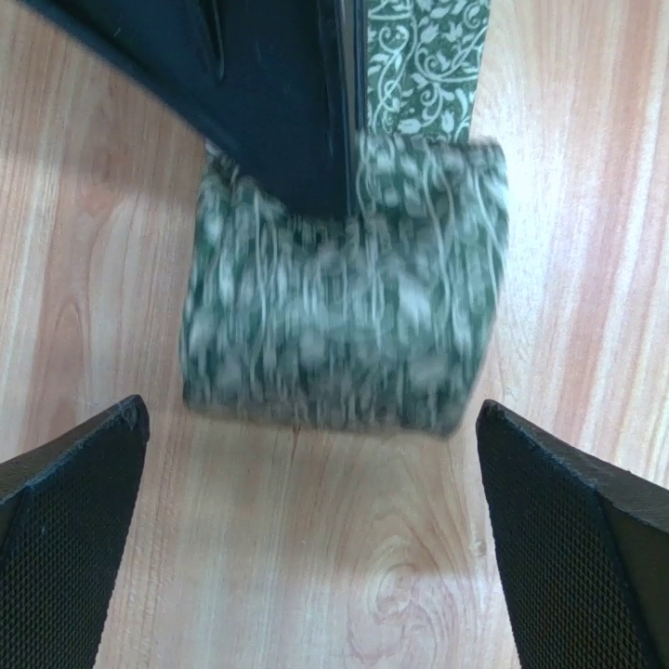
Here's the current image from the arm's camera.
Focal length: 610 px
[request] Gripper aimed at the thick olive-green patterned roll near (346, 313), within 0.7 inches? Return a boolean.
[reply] false
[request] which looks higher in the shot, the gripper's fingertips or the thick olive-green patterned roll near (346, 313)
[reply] the thick olive-green patterned roll near (346, 313)
